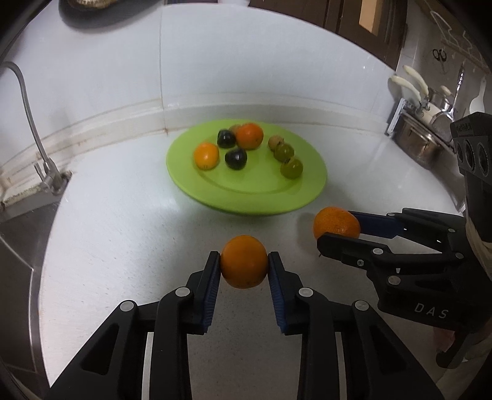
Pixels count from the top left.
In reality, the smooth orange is 1.1 inches wide.
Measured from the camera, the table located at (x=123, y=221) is 6.9 inches away.
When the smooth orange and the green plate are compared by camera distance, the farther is the green plate.
